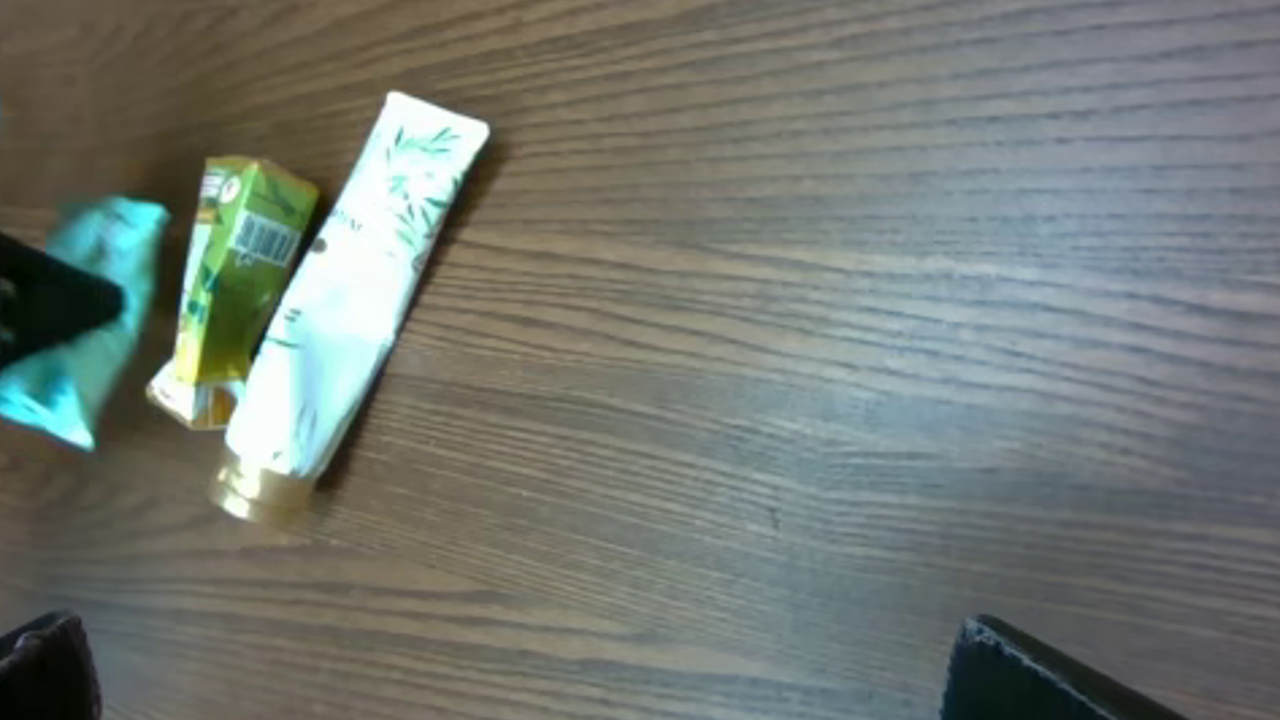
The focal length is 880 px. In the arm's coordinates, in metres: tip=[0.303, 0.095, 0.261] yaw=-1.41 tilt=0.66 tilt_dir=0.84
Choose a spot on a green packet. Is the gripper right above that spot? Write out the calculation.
Green packet: at (261, 204)
Going straight down, the gripper lands at: (825, 478)
Error right in the image ≈ -0.253 m
Error up in the image ≈ 0.123 m
Image right, in the arm's axes = (cos(yaw), sin(yaw)) = (cos(-1.41), sin(-1.41)) = (0.160, -0.987)
Image up, in the arm's axes = (-sin(yaw), cos(yaw)) = (0.987, 0.160)
Move = error right · image right + error up · image up = -0.253 · (0.160, -0.987) + 0.123 · (0.987, 0.160) = (0.081, 0.269) m
New position = tip + move = (0.303, 0.095) + (0.081, 0.269) = (0.384, 0.364) m
Length of the move = √(0.081² + 0.269²) = 0.281 m
Lined up (within 0.02 m)? 0.281 ≥ 0.02, so no
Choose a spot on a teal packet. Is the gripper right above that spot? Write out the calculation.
Teal packet: at (50, 388)
Going straight down, the gripper lands at: (825, 478)
Error right in the image ≈ -0.351 m
Error up in the image ≈ 0.034 m
Image right, in the arm's axes = (cos(yaw), sin(yaw)) = (cos(-1.41), sin(-1.41)) = (0.160, -0.987)
Image up, in the arm's axes = (-sin(yaw), cos(yaw)) = (0.987, 0.160)
Move = error right · image right + error up · image up = -0.351 · (0.160, -0.987) + 0.034 · (0.987, 0.160) = (-0.023, 0.352) m
New position = tip + move = (0.303, 0.095) + (-0.023, 0.352) = (0.280, 0.447) m
Length of the move = √((-0.023)² + 0.352²) = 0.353 m
Lined up (within 0.02 m)? 0.353 ≥ 0.02, so no
